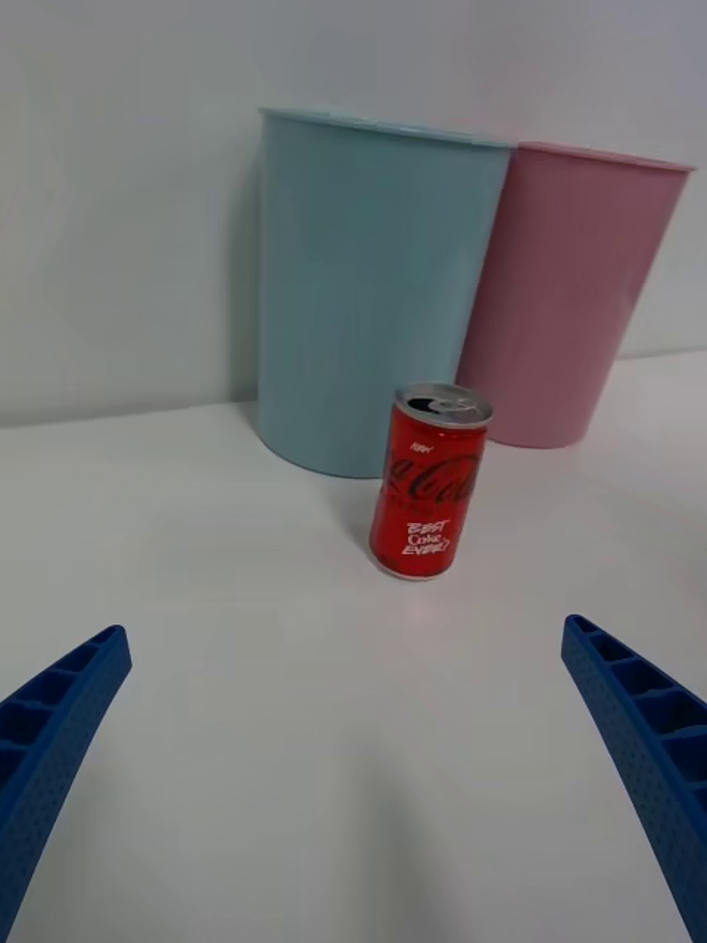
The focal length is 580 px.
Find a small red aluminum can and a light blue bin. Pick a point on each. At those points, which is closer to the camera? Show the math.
Small red aluminum can: at (435, 447), depth ~ 28.6 cm
Light blue bin: at (367, 263), depth ~ 34.3 cm
Depths: 28.6 < 34.3
Closer to the camera: small red aluminum can
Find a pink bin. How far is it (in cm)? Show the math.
Location: (567, 254)
Edge pixels: (525, 445), (604, 153)
Size in pixels = sqrt((604 - 525)**2 + (445 - 153)**2) = 302 px
Actual size ~ 22.2 cm
Distance from the camera = focal length * actual size / size in pixels = 580 * 22.2 / 302 = 42.6 cm
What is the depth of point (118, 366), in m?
0.454
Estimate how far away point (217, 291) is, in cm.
45.5
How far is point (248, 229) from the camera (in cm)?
43.9
